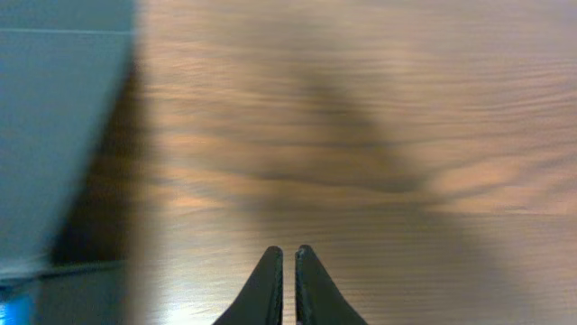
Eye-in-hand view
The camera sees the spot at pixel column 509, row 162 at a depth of 24.3cm.
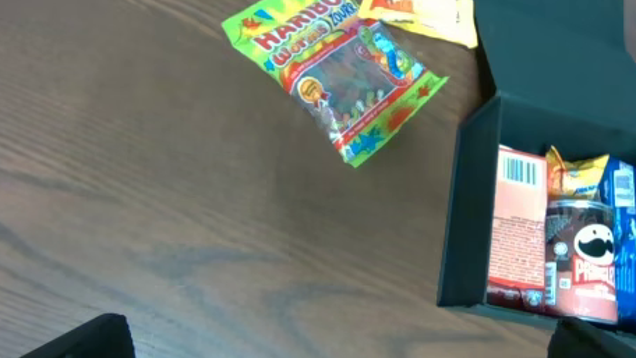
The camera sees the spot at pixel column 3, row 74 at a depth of 40.8cm.
